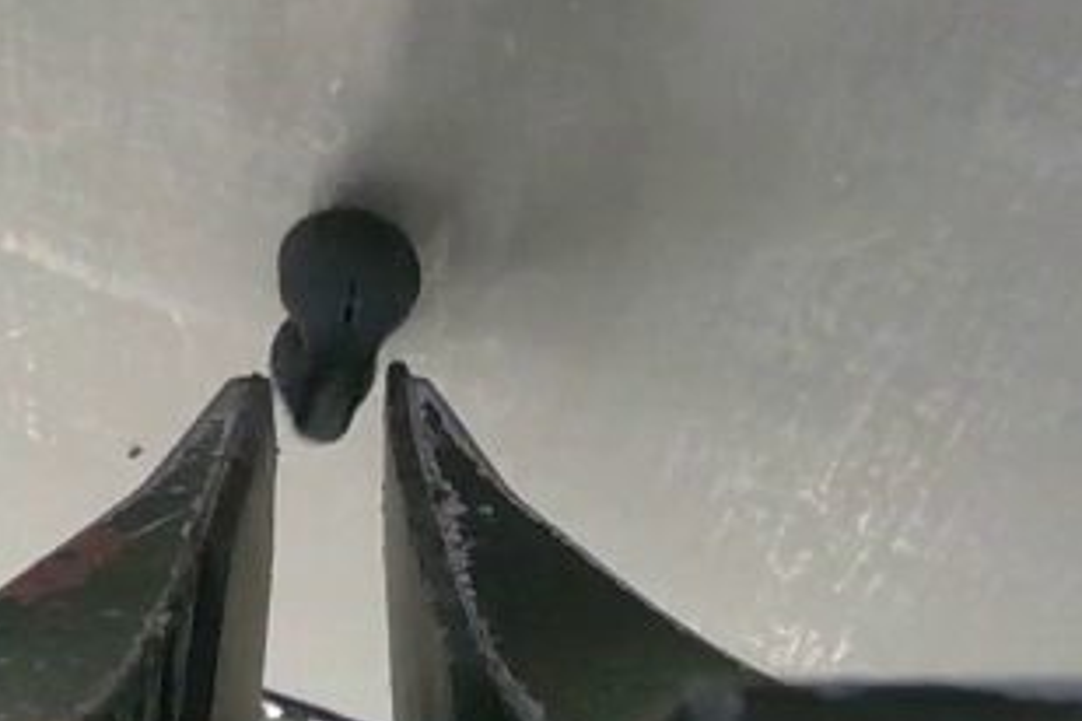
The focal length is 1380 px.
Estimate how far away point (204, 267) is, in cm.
16.6
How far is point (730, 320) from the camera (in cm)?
14.9
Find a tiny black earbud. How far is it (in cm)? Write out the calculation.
Position in the image: (344, 260)
Endpoints: (336, 437), (353, 207)
Span in the image = √((353 - 336)² + (437 - 207)²) = 231 px
Actual span ≈ 2.6 cm
Depth = focal length · actual span / span in the image = 1380 · 2.6 / 231 = 15.5 cm
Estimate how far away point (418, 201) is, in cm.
15.2
